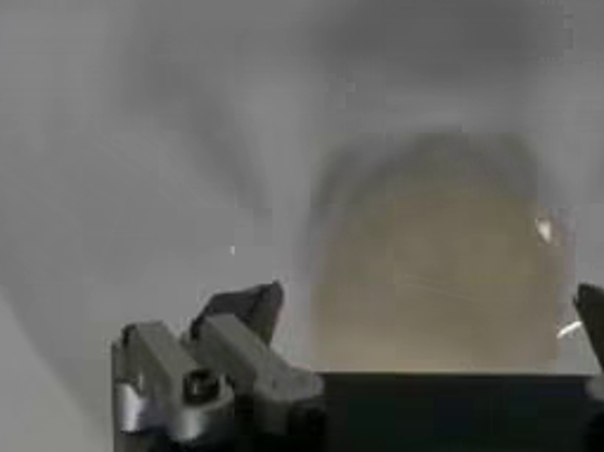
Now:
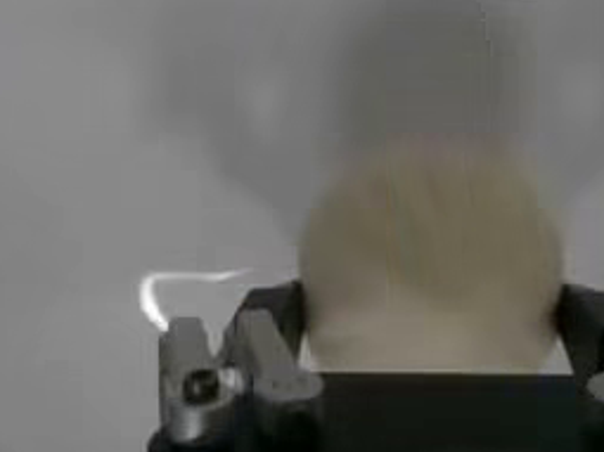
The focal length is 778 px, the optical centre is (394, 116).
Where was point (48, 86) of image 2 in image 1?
[134, 37]
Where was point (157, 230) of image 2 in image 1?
[239, 184]
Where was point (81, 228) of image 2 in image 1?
[164, 179]
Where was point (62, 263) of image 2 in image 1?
[145, 214]
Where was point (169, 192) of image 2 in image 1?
[252, 146]
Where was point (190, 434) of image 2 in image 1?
on the gripper
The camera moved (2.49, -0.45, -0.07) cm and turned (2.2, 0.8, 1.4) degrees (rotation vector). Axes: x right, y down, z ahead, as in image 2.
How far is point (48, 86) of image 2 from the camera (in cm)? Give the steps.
Same point in image 1: (134, 37)
Lens distortion: small
Corrected for the turn = (134, 37) rotated by (-2.2, -0.8, -1.4) degrees = (121, 73)
Disparity in x = 121 − 48 = 73 px
Pixels from centre = 121 − 394 = -273 px
Depth = (focal length × move right − pixels from centre × move ahead) / disparity = (778 × 2.49 − (-273) × (-0.07)) / 73 = (1937.22 − 19.11) / 73 = 1918.11 / 73 = 26.3 cm
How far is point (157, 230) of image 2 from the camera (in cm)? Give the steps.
Same point in image 1: (239, 184)
Lens distortion: small
Corrected for the turn = (239, 184) rotated by (-2.2, -0.8, -1.4) degrees = (229, 218)
Disparity in x = 229 − 157 = 72 px
Pixels from centre = 229 − 394 = -165 px
Depth = (focal length × move right − pixels from centre × move ahead) / disparity = (778 × 2.49 − (-165) × (-0.07)) / 72 = (1937.22 − 11.55) / 72 = 1925.67 / 72 = 26.7 cm
